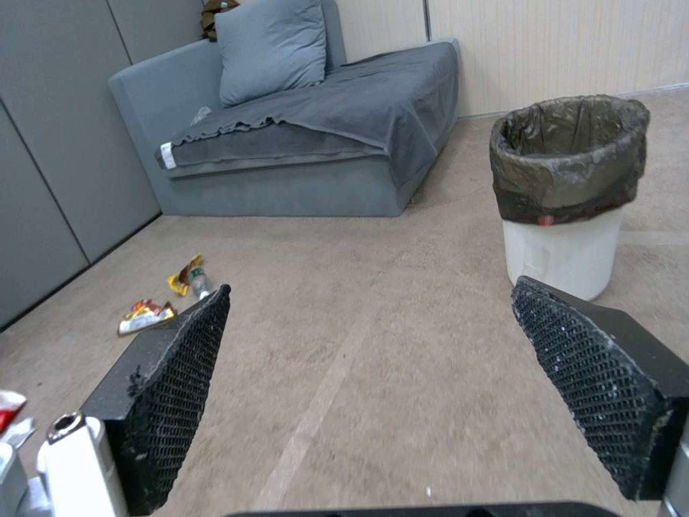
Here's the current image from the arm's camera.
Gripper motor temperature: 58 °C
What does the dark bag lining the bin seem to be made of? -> It seems to be made of thin plastic.
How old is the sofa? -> The photo can't tell me how old the sofa is.
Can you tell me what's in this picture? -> A gripper's two black textured fingers frame a beige floor with some litter on it, a white bin with a dark liner, and a blue-grey sofa with a pillow and a dark cover.
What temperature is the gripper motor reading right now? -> The gripper motor reads 58 °C.
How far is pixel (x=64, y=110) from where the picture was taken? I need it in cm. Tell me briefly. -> Close to 141.7 cm.
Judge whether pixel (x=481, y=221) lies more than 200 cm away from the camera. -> No
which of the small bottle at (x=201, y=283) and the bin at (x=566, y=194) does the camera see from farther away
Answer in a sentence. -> My answer is the small bottle.
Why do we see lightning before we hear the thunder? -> Light travels much faster than sound, so the flash reaches us first.
